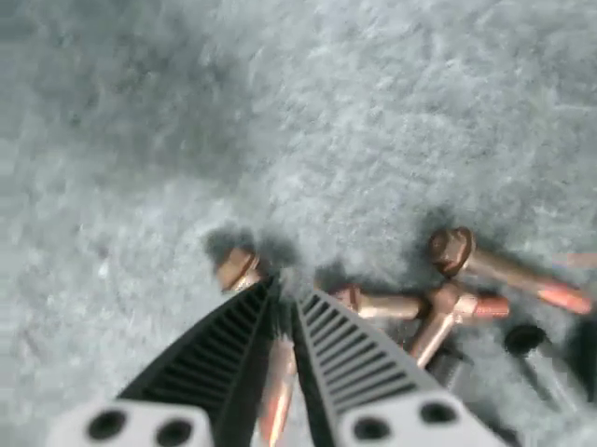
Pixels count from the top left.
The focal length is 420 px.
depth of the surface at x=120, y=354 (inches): 6
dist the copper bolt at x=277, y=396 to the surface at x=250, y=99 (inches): 4
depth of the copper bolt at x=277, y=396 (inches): 6
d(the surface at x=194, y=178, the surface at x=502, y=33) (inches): 5
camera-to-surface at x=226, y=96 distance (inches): 6
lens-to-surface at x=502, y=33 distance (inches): 6
